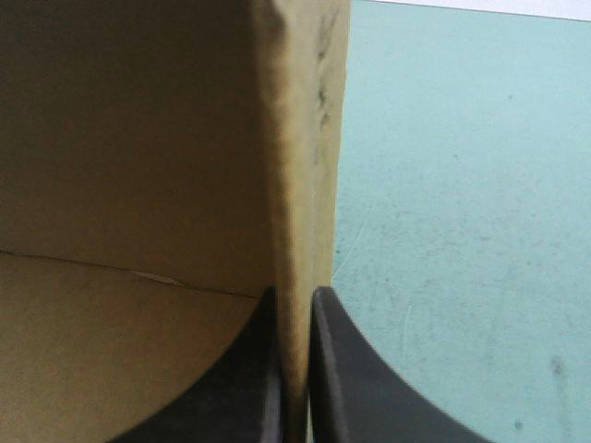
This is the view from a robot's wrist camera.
How far into the scene is the point at (x=363, y=212), counting from the camera?
Options: 84.9 in | 43.2 in | 11.2 in | 22.0 in
11.2 in
I'd like the distance from the camera to the point at (x=377, y=217).
Options: 21.1 in | 11.1 in
11.1 in
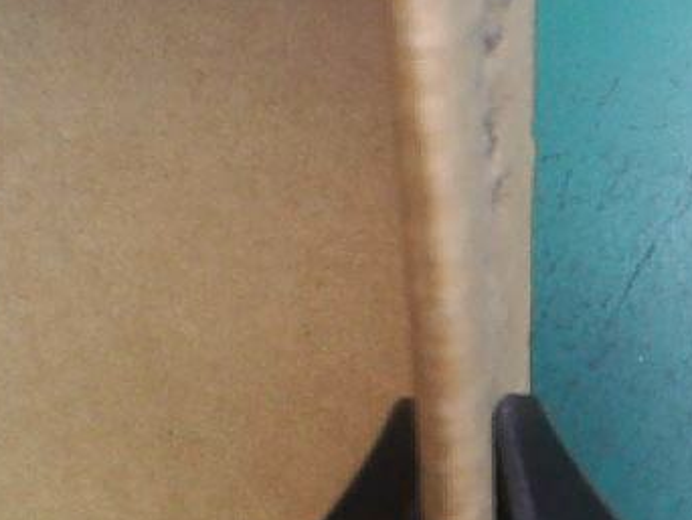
How far into the scene is the point at (x=597, y=276), counting from the camera?
Options: 15.0 in | 4.8 in | 8.5 in
15.0 in
I'd like the distance from the camera to the point at (x=547, y=154).
Options: 30.6 in | 15.8 in | 59.2 in
15.8 in
